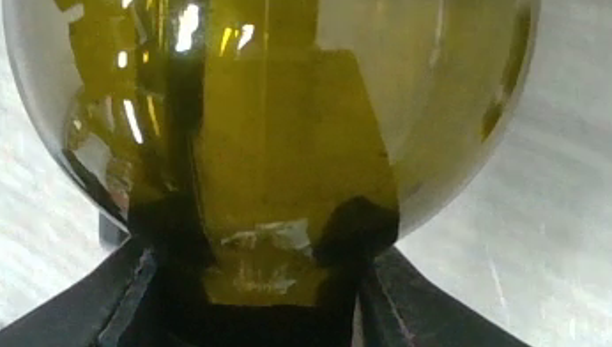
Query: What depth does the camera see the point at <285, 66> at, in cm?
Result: Maybe 8.7 cm.
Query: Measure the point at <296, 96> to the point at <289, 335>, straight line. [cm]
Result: 3.6 cm or so.
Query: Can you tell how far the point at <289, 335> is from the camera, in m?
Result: 0.107 m from the camera.
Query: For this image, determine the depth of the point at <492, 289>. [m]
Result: Looks like 0.254 m.
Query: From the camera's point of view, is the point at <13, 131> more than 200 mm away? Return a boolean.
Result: true
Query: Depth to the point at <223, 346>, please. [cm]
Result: I'd say 10.7 cm.
